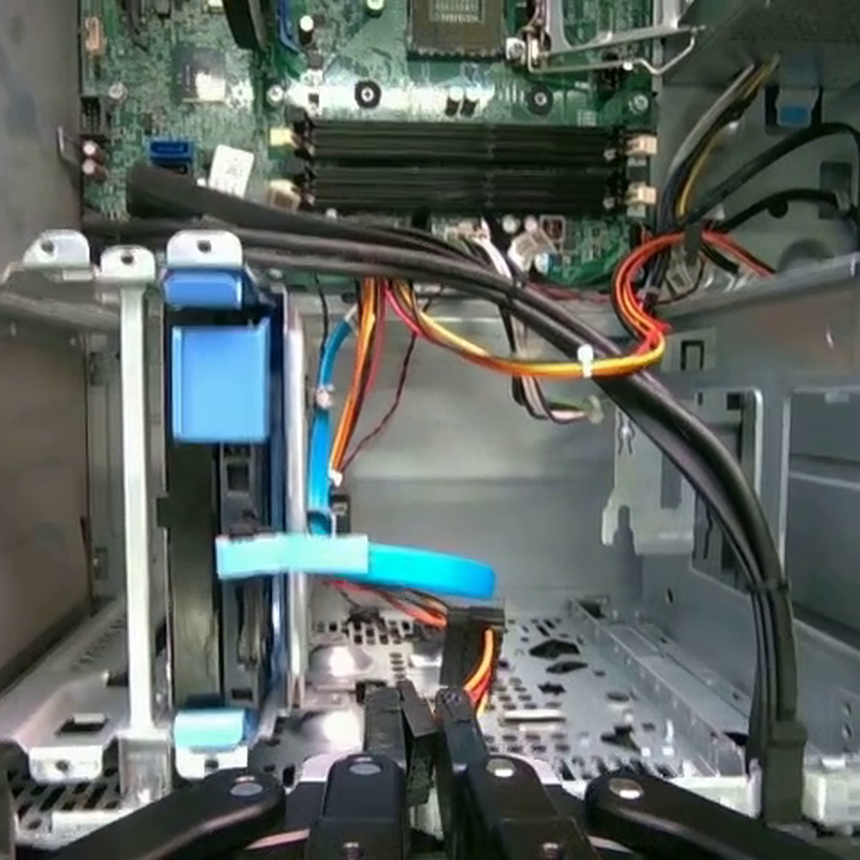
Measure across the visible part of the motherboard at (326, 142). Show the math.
Actual size ≈ 22.6 cm
Opposite edges: (81, 142), (626, 142)
Size in the image = 626 - 81 = 545 px
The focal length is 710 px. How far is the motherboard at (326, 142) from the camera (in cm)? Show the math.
Distance = focal length · actual size / size in the image = 710 · 22.6 / 545 = 29.4 cm
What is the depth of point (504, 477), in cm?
33.3
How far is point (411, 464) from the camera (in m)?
0.330
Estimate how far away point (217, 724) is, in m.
0.169
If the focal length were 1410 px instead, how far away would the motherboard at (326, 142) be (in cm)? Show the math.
Distance = focal length · actual size / size in the image = 1410 · 22.6 / 545 = 58.5 cm
